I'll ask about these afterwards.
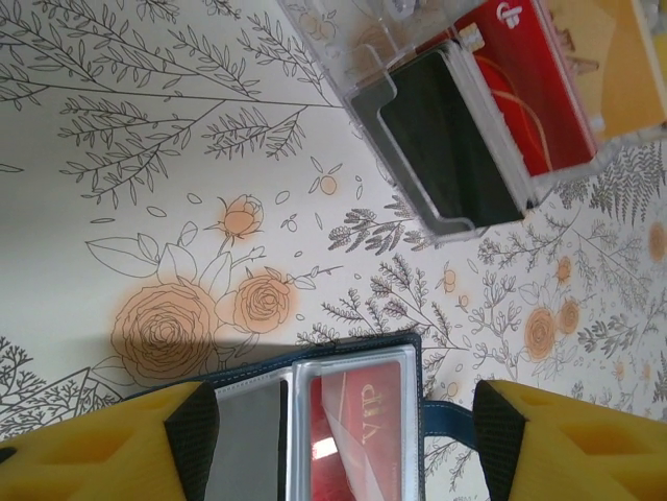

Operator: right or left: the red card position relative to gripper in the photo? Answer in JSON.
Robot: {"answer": "right"}
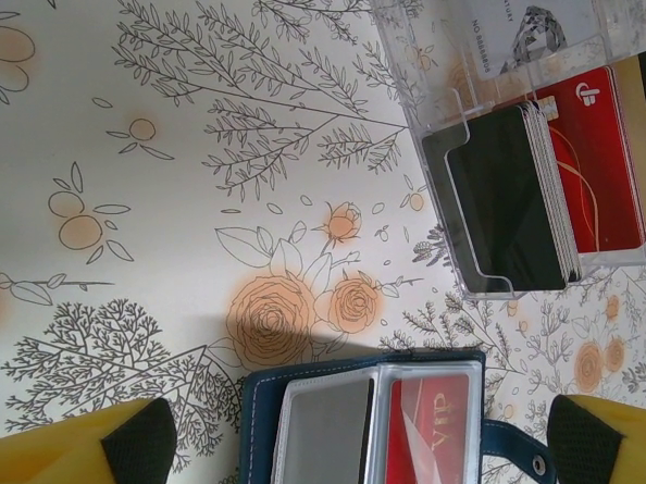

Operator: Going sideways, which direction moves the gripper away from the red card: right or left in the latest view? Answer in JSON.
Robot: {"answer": "left"}
